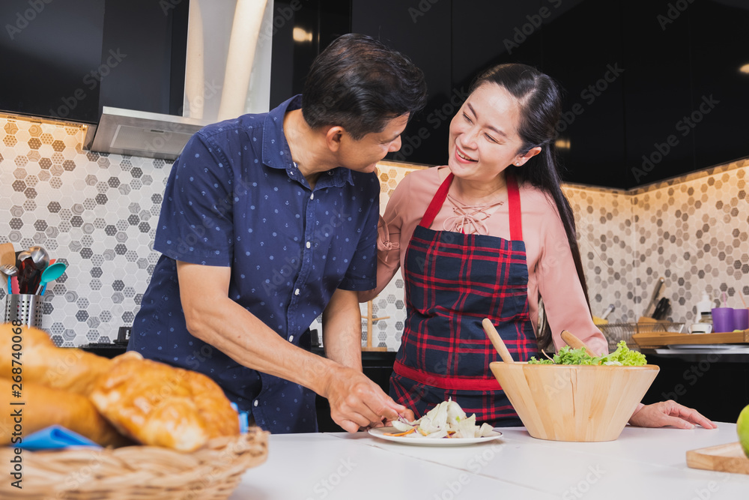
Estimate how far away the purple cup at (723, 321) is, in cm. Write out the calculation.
Edges: (723, 307), (723, 332)
Real span ≈ 11.6 cm
Span in the image = 332 - 307 = 25 px
Focal length ≈ 650 px
Depth = focal length · real span / span in the image = 650 · 11.6 / 25 = 301.6 cm
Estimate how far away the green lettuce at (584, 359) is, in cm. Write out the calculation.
Edges: (528, 360), (646, 360)
Real span ≈ 19.2 cm
Span in the image = 646 - 528 = 118 px
Depth = focal length · real span / span in the image = 650 · 19.2 / 118 = 105.8 cm
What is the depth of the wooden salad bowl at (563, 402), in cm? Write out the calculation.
Edges: (489, 366), (658, 371)
Real span ≈ 26.6 cm
Span in the image = √((658 - 489)² + (371 - 366)²) = 169 px
Depth = focal length · real span / span in the image = 650 · 26.6 / 169 = 102.3 cm
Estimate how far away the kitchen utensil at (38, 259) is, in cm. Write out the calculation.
Edges: (34, 246), (45, 268)
Real span ≈ 9.8 cm
Span in the image = √((45 - 34)² + (268 - 246)²) = 25 px
Depth = focal length · real span / span in the image = 650 · 9.8 / 25 = 254.8 cm
